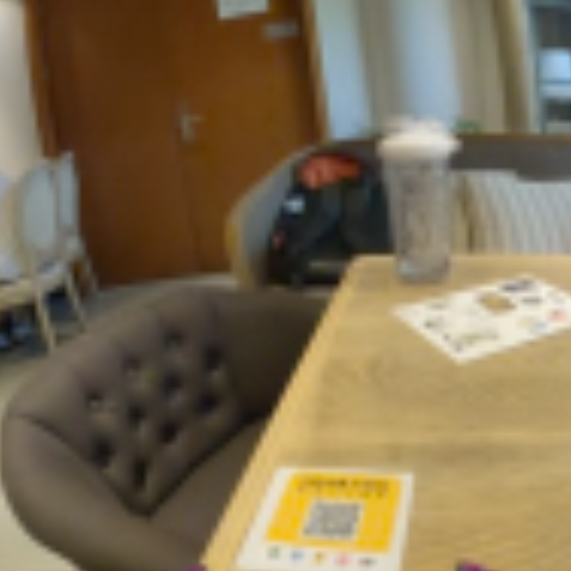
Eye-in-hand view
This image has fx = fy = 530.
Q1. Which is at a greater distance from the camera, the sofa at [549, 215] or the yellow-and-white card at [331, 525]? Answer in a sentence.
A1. Comparing the yellow-and-white card at [331, 525] and the sofa at [549, 215], the more distant object is the sofa.

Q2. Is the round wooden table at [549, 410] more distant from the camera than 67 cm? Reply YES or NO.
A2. NO.

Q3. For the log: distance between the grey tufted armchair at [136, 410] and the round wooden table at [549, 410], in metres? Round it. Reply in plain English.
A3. Straight-line distance, the grey tufted armchair at [136, 410] to the round wooden table at [549, 410]: 0.60 m.

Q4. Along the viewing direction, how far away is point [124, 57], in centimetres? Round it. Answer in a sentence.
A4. Seen from the camera, point [124, 57] lies at a depth of 317 cm.

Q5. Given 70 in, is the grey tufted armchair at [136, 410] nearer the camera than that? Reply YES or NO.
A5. YES.

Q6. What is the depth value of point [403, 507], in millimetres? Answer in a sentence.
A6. In camera coordinates, point [403, 507] has a depth of 321 mm.

